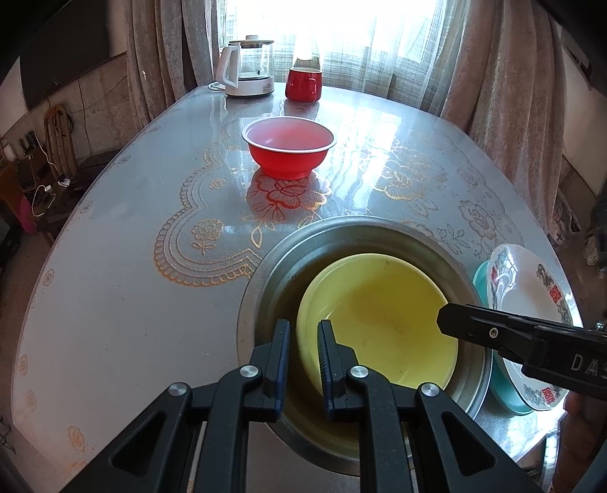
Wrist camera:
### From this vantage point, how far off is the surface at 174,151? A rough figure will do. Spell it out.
Thirty centimetres

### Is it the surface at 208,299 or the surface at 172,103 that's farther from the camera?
The surface at 172,103

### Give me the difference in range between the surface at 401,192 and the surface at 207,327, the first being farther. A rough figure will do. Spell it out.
Thirteen centimetres

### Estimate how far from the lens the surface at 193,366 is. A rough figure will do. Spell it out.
Fifteen centimetres

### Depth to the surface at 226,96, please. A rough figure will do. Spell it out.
Forty-eight centimetres

